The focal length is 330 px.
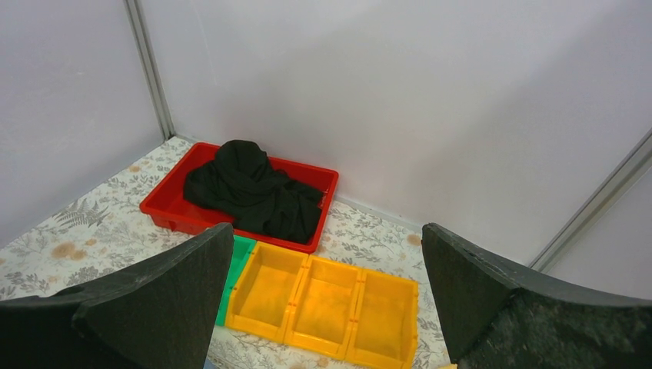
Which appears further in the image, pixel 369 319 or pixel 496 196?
pixel 496 196

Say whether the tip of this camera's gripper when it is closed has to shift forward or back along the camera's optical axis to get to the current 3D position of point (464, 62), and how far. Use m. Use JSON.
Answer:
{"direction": "forward", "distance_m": 0.492}

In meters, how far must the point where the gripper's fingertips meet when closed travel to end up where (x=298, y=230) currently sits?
0.662

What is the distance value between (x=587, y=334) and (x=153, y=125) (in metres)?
1.227

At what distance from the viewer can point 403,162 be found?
2.735 ft

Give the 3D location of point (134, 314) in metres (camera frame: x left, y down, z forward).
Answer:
(0.044, 0.028, 0.074)

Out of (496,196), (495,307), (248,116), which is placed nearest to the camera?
(495,307)

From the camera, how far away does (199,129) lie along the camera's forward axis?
107.9cm

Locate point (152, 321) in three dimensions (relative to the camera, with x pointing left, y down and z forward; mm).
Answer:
(44, 33, 82)

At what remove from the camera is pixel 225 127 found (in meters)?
1.021

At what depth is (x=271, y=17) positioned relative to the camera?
0.746m

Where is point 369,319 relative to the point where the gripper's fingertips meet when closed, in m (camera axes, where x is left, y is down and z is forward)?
(-0.087, 0.263, 0.563)

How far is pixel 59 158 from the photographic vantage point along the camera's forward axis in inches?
33.42

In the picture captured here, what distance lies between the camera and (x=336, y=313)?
713 mm

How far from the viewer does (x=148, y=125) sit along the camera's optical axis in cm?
106.9

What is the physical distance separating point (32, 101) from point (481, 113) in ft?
3.255

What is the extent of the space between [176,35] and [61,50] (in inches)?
10.25

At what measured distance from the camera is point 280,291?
2.417 feet

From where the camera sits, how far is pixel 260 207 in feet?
2.767

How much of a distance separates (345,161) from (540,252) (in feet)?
1.781

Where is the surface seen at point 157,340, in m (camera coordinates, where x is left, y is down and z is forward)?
(0.044, 0.039, 0.084)

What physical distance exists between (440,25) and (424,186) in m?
0.380

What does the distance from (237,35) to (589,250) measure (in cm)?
94.1

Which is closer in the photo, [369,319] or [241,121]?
[369,319]

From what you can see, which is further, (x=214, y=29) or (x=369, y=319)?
(x=214, y=29)

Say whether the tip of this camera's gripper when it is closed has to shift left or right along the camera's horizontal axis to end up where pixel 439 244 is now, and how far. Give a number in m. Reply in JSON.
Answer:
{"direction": "right", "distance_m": 0.042}

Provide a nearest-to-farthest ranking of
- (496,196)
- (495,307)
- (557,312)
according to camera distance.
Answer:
(557,312)
(495,307)
(496,196)
